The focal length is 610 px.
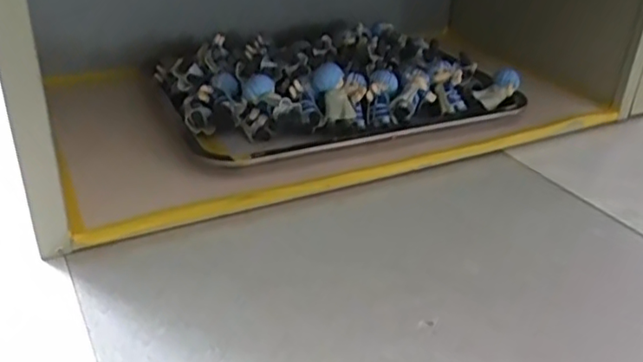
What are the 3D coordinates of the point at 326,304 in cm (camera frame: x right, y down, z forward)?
(0.3, 7.9, 39.5)

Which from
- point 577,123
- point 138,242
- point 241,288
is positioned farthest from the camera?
point 577,123

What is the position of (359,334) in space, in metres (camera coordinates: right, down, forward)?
(0.023, 0.093, 0.373)

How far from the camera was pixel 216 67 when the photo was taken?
58.0 cm

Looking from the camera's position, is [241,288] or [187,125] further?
[187,125]

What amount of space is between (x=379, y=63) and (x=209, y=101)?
0.175m

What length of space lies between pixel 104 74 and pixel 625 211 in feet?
1.706

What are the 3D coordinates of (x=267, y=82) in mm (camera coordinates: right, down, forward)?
(-49, -88, 551)

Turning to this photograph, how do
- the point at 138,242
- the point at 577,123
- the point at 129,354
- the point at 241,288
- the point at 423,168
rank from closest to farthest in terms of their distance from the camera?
the point at 129,354
the point at 241,288
the point at 138,242
the point at 423,168
the point at 577,123

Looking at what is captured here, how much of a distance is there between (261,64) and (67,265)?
0.268m

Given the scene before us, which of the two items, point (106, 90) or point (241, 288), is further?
point (106, 90)

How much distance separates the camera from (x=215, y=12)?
2.338ft

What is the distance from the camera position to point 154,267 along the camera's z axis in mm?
418

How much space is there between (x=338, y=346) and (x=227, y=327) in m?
0.068

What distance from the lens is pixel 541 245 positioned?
1.546 feet

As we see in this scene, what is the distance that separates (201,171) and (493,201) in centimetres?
24.1

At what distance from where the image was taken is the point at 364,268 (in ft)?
1.399

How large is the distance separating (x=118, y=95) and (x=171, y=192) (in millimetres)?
172

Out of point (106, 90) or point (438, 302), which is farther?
point (106, 90)

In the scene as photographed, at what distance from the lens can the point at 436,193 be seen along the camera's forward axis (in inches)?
20.15

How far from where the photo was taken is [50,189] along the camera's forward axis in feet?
1.305

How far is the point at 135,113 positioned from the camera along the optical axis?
1.929 ft

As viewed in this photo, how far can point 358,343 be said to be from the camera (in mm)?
368
